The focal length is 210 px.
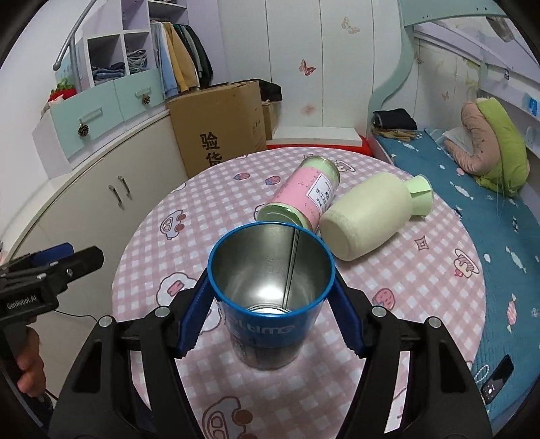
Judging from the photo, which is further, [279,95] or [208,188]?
[279,95]

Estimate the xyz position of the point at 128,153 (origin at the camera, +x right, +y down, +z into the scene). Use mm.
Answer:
(-630, -283, 735)

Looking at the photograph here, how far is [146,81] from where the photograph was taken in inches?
31.91

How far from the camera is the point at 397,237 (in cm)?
24.4

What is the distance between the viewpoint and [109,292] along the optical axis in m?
0.635

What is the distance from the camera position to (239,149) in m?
1.041

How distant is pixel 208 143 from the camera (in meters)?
1.036

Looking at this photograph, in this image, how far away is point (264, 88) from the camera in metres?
1.226

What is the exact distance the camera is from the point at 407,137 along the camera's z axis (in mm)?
1157

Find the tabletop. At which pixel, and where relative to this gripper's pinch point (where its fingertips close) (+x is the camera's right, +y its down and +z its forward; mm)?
[421,270], offset (185, 28, 70)

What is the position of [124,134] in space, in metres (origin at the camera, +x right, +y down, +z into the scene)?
(-0.690, -0.395, 0.746)

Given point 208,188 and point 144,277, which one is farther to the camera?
point 208,188

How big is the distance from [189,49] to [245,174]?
1.281 metres

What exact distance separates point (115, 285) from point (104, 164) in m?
0.658

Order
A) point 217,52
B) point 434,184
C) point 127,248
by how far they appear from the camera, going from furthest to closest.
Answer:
point 217,52 > point 434,184 > point 127,248

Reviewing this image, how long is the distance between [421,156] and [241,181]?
121.4cm

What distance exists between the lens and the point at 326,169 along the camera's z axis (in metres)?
0.273

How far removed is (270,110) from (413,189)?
128.2 cm

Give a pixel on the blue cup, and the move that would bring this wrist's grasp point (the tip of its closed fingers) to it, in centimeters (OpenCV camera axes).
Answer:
(270, 290), offset (-0.1, 1.5, 1.2)
